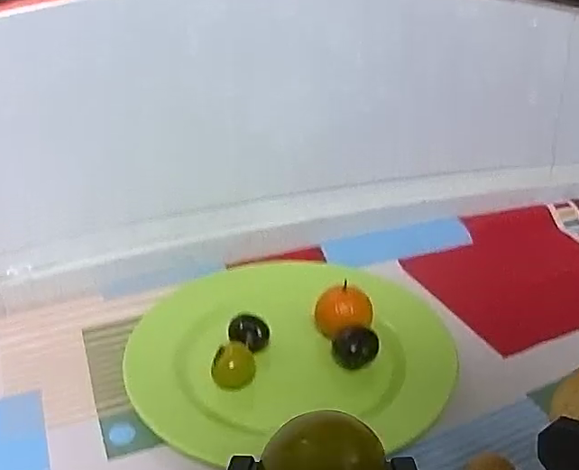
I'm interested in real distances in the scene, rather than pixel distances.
How far apart, point to point, are the spot at column 232, row 146 and the spot at column 478, row 391?

26.8 cm

So how far away from us is the spot at column 232, row 146 in this picture?

44.9 cm

Say whether the spot at column 218, row 84 is located less than 91 cm from the camera that shot this. Answer yes or no.

yes

As seen in the photo, which lies farther from the camera: the spot at column 526, row 218 or the spot at column 357, row 280?

the spot at column 526, row 218

How distant is the spot at column 560, row 91 from the spot at column 357, row 280?

34.5 cm

Say the depth of the spot at column 53, row 206.

40.7 cm

